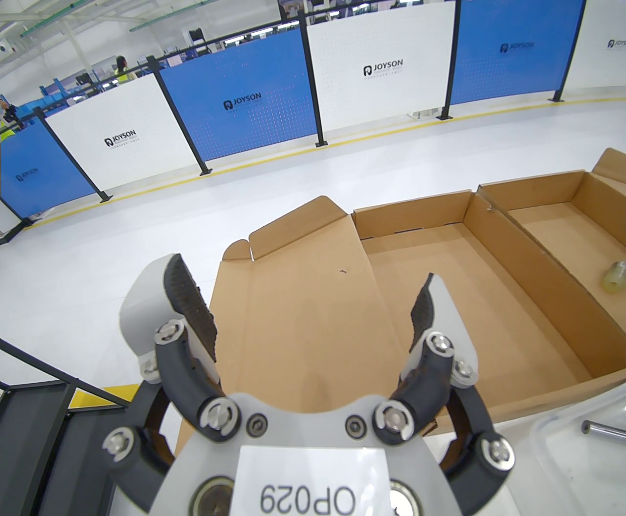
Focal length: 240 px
- Point 225,135 is how far from the camera?
(A) 8.4 ft (B) 28.3 ft (C) 15.5 ft
- A
- How far away does point 489,59 sit from the point where this was shot?
(A) 3.0 ft (B) 4.6 ft (C) 7.0 ft (D) 1.9 ft
- C
- What distance is point 122,217 from the camera at?
(A) 7.5 ft (B) 5.1 ft (C) 11.1 ft (D) 16.4 ft
- A
- Checking: how far is point 142,108 from my camera right now?
(A) 7.4 ft (B) 4.4 ft
- A
